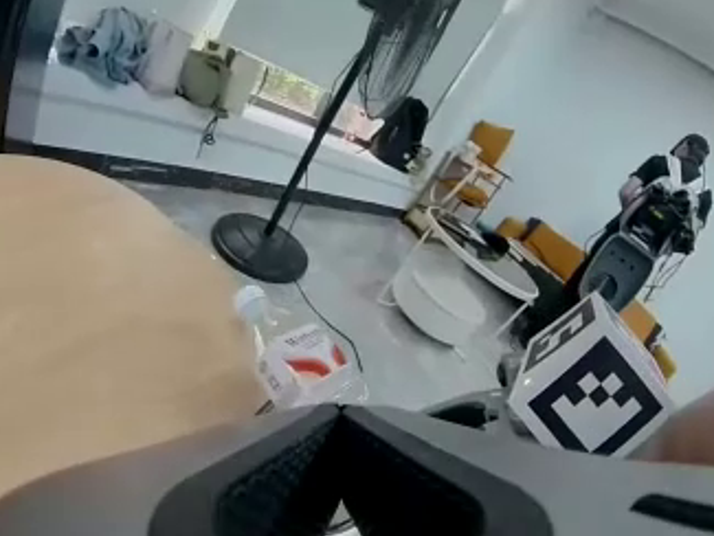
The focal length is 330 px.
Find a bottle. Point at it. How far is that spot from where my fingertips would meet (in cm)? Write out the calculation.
Where the fingertips would meet: pixel (365, 395), depth ≈ 11.0 cm
Bottle: pixel (299, 365), depth ≈ 24.0 cm
Ahead = object depth - fingertip depth = 24.0 - 11.0 = 13.0 cm
Right of the fingertips ≈ -4.0 cm
Down from the fingertips ≈ 3.9 cm
Distance = sqrt(ahead^2 + right^2 + down^2) = sqrt(13.0^2 + (-4.0)^2 + 3.9^2) = 14.1 cm
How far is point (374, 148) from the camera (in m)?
2.228
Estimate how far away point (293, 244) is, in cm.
141.0
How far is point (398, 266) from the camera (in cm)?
189.1
